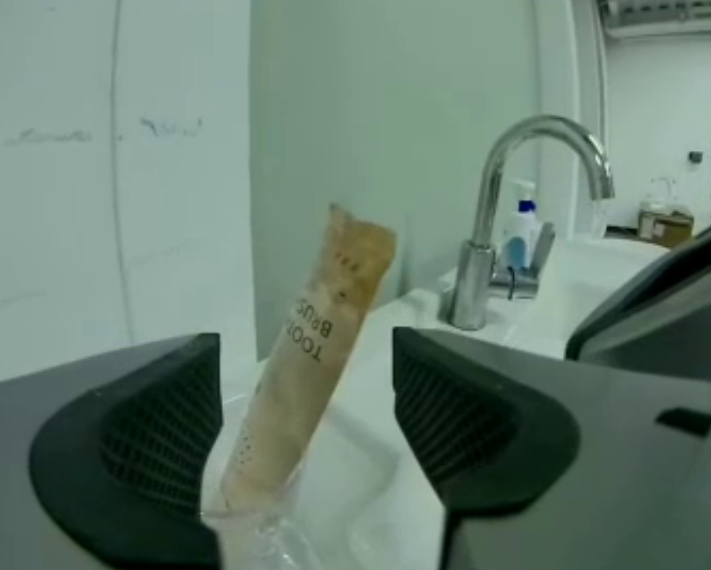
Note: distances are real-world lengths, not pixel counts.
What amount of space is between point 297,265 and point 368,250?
0.33 meters

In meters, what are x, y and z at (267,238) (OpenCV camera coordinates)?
(-0.108, -0.056, 0.388)

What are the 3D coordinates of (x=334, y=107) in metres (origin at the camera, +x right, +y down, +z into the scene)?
(-0.026, -0.245, 0.400)

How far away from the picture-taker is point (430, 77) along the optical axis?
547 millimetres

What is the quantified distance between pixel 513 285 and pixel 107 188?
0.39 metres

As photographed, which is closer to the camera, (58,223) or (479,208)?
(58,223)

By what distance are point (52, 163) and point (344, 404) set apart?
267 millimetres

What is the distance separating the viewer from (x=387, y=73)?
1.500 ft

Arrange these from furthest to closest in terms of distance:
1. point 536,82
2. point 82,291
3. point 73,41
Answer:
point 536,82, point 82,291, point 73,41

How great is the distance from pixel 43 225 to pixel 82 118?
63mm

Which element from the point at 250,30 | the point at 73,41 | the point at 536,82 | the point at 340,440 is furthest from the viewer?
the point at 536,82

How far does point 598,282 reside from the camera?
56.8 cm

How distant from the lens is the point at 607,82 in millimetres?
1980

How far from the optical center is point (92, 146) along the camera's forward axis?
0.424ft

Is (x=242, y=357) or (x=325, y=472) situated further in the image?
(x=242, y=357)

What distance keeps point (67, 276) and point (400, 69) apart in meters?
0.56

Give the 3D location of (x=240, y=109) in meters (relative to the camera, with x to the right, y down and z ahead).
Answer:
(-0.076, -0.112, 0.180)

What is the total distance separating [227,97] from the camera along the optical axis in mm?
170

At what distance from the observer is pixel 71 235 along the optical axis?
0.14 meters

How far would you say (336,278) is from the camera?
0.400ft

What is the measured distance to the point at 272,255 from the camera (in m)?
0.40

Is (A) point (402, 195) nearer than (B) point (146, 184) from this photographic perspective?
No

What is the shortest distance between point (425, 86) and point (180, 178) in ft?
1.81
